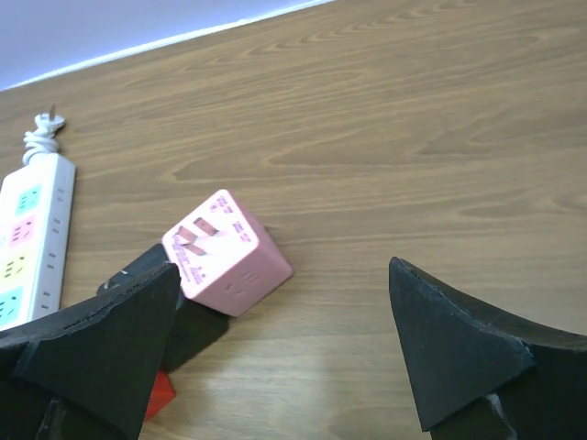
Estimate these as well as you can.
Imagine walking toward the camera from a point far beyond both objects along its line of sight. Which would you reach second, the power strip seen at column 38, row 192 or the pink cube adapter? the pink cube adapter
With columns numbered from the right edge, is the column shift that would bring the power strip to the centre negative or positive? negative
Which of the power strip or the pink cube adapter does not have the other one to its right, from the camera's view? the pink cube adapter
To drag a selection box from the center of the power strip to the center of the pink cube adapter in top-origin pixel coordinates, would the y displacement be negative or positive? positive
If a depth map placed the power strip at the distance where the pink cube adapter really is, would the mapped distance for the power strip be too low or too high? too low
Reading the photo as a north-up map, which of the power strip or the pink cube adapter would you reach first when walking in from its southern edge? the pink cube adapter
